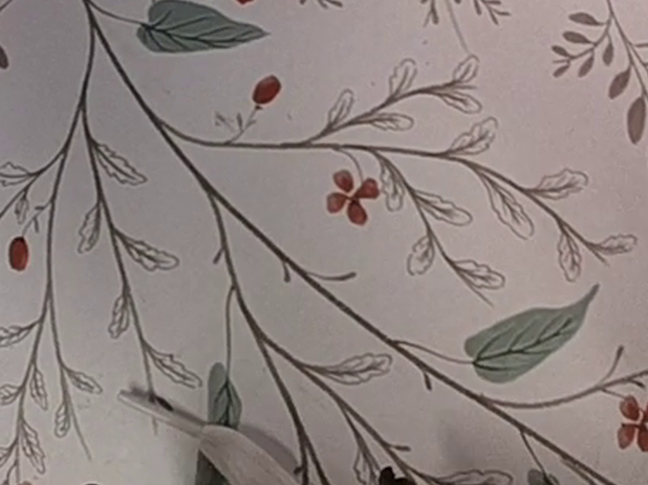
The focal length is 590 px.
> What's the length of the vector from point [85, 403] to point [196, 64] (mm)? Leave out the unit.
85
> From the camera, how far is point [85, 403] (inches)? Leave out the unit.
4.7
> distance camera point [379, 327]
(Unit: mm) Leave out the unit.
125
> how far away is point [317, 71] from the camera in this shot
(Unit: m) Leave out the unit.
0.138
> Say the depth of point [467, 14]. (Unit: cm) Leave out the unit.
14.3
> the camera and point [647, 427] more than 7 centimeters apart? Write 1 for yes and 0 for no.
1
